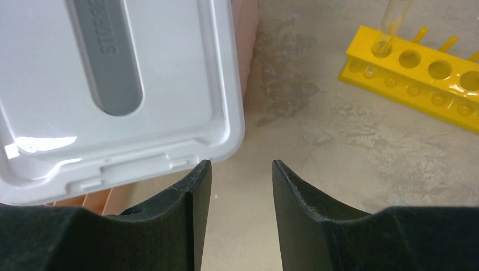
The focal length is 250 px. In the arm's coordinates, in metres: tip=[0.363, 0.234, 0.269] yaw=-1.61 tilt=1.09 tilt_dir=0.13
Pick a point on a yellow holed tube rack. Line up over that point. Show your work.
Yellow holed tube rack: pixel (423, 77)
Where the gripper would land: (293, 175)
Error right in the image ≈ 0.158 m
Error up in the image ≈ 0.103 m
Image right, in the arm's axes = (cos(yaw), sin(yaw)) = (cos(-1.61), sin(-1.61)) = (-0.039, -0.999)
Image up, in the arm's axes = (-sin(yaw), cos(yaw)) = (0.999, -0.039)
Move = error right · image right + error up · image up = 0.158 · (-0.039, -0.999) + 0.103 · (0.999, -0.039) = (0.097, -0.162) m
New position = tip + move = (0.363, 0.234) + (0.097, -0.162) = (0.460, 0.072) m
Length of the move = √(0.097² + (-0.162)²) = 0.189 m
Already lined up (within 0.02 m)? 0.189 ≥ 0.02, so no
